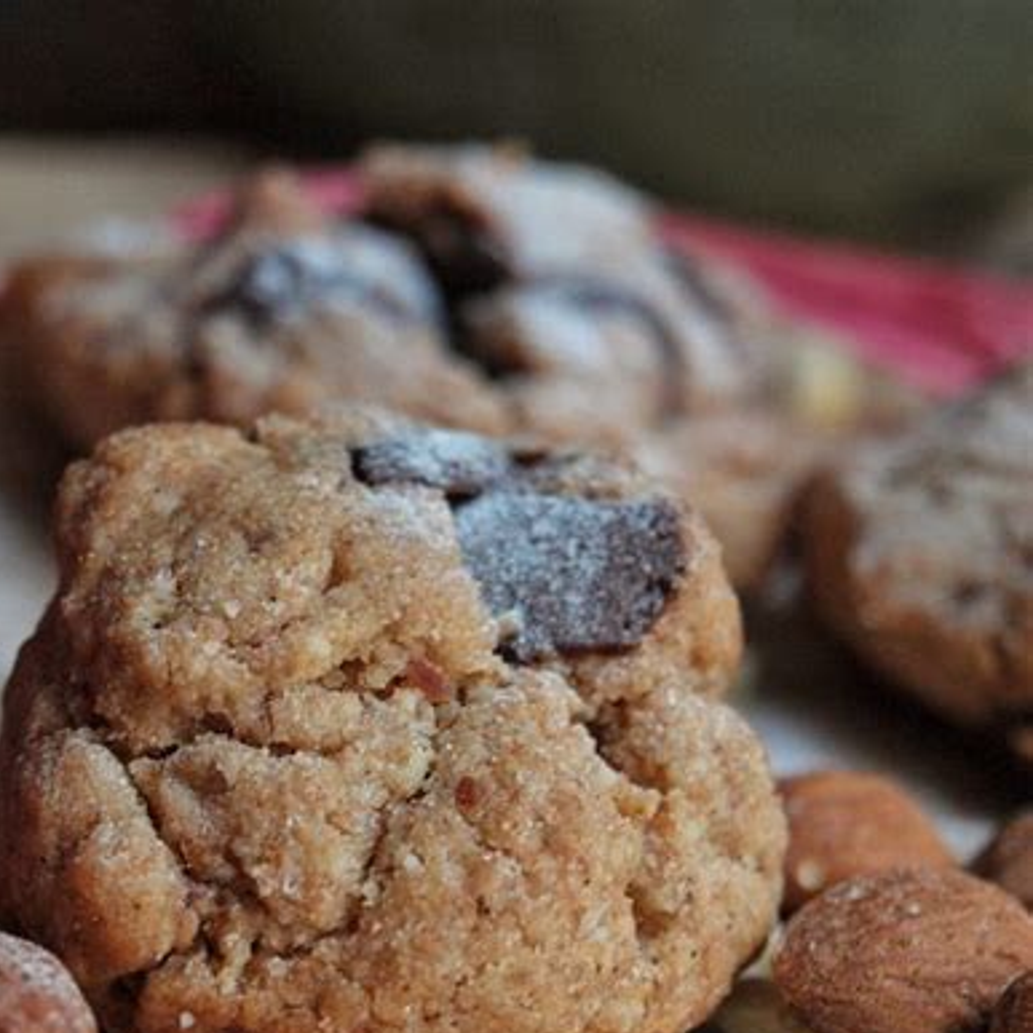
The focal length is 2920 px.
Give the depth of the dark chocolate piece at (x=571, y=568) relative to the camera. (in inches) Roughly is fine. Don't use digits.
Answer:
Eight inches.
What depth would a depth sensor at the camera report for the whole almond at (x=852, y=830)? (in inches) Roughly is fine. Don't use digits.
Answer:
Nine inches.
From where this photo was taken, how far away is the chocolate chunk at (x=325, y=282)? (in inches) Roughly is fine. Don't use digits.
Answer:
Eleven inches.
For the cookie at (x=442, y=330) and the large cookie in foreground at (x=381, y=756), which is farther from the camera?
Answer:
The cookie.
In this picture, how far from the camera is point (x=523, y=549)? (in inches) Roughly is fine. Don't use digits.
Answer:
Eight inches.
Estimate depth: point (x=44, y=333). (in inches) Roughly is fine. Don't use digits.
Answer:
Eleven inches.
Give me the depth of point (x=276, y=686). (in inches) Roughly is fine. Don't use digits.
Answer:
Eight inches.
